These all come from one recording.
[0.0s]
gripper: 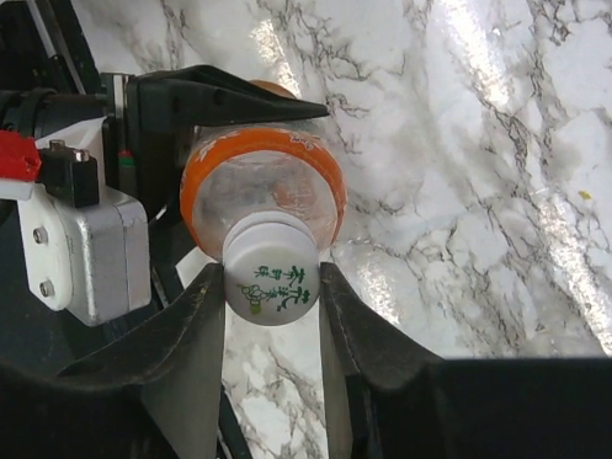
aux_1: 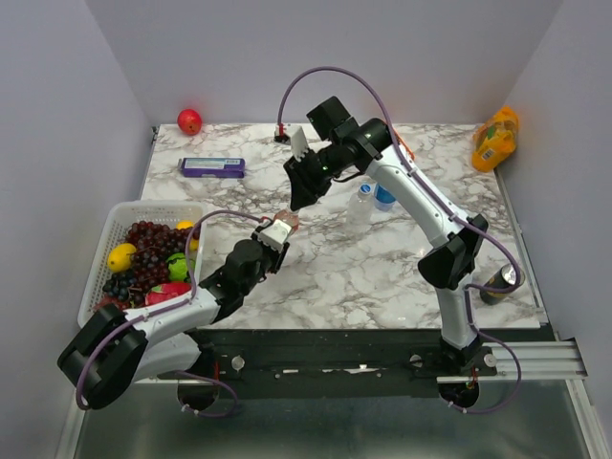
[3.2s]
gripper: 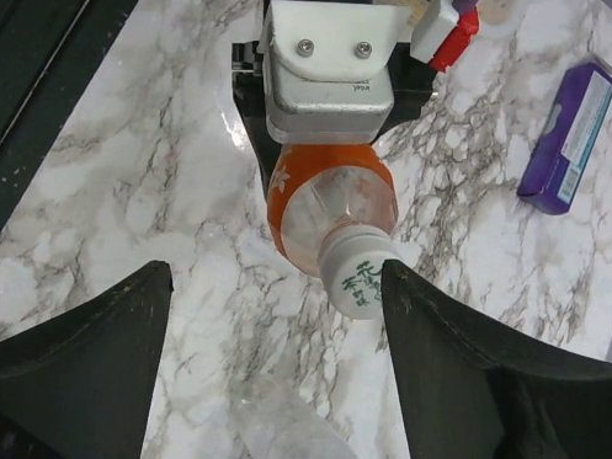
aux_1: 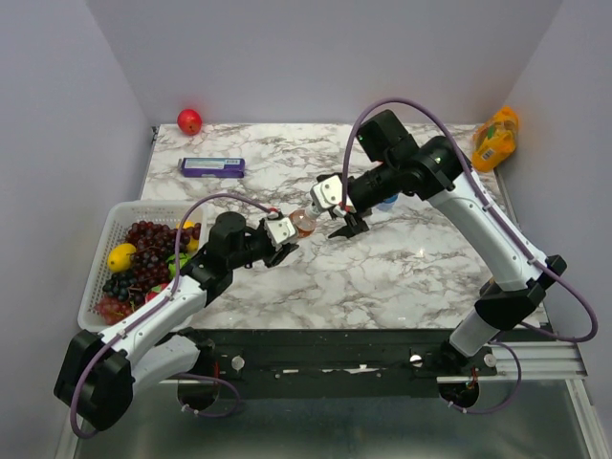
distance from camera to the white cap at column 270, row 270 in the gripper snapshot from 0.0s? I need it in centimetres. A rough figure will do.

14

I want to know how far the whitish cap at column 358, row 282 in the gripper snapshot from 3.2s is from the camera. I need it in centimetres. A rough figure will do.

17

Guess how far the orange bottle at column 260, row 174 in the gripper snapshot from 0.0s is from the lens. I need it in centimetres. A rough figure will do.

18

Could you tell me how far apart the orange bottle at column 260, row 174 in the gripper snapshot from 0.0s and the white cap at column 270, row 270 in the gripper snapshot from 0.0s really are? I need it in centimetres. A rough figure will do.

6

